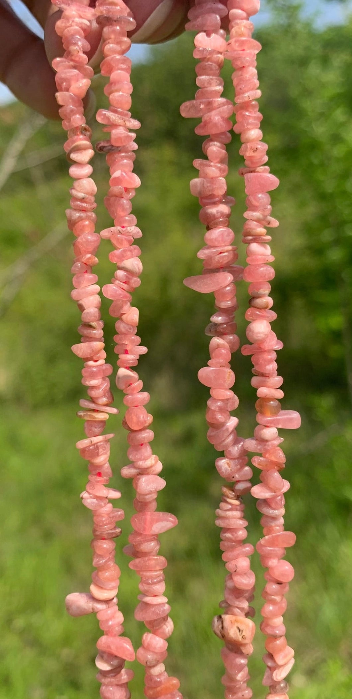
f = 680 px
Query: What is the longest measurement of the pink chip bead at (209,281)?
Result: ~0.012 m
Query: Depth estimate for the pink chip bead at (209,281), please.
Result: ~0.169 m
